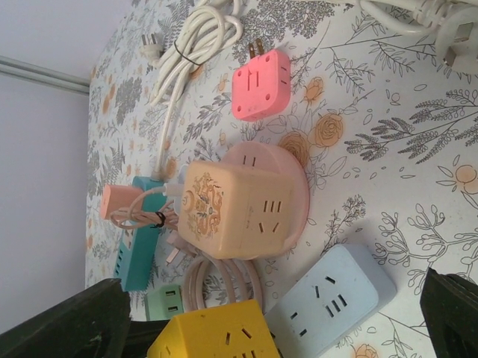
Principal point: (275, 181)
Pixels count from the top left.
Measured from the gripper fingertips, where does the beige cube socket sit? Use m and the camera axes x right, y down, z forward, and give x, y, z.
(-0.026, -0.014, 0.095)
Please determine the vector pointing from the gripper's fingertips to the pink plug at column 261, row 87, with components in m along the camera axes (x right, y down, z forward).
(-0.014, -0.118, 0.192)
